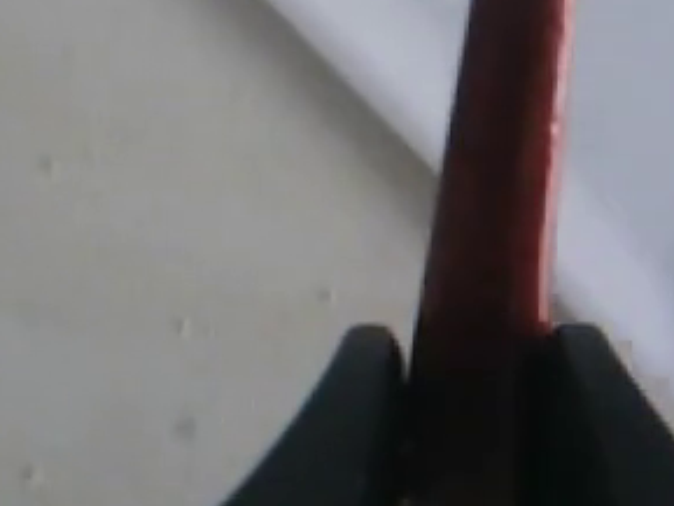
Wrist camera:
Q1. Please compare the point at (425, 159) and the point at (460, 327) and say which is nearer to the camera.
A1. The point at (460, 327)

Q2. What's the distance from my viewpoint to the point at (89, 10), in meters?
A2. 0.218 m

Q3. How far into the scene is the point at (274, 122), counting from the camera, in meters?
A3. 0.222 m

